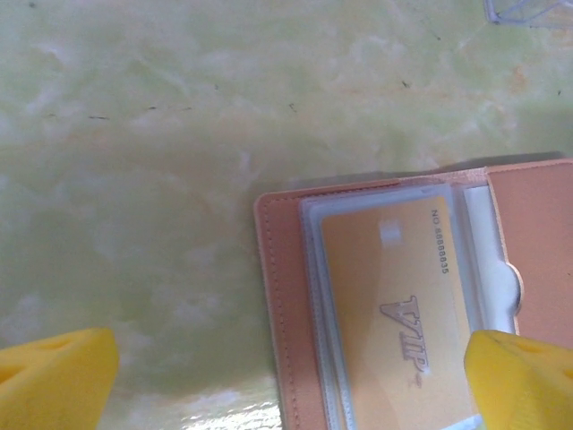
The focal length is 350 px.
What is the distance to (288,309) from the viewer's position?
0.127 m

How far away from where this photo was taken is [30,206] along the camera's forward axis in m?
0.107

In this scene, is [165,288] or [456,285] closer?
[165,288]

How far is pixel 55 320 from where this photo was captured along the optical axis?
0.106 meters

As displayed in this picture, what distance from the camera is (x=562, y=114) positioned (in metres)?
0.177

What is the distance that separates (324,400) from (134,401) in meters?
0.065

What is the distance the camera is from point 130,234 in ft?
0.375

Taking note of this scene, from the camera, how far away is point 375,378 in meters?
0.131

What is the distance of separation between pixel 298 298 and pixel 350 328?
0.073 feet

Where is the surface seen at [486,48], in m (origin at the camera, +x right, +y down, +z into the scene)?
(0.095, -0.079, 0.165)

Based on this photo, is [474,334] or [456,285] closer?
[474,334]

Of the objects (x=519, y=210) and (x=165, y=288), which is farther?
(x=519, y=210)

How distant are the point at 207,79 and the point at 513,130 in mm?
143

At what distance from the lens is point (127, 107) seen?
0.117 meters

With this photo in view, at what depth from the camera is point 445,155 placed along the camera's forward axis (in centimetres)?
15.3

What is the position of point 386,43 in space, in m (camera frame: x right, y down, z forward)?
(0.043, -0.073, 0.149)

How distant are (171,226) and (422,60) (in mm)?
127

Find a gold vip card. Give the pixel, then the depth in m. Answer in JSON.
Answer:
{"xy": [394, 305], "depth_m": 0.134}
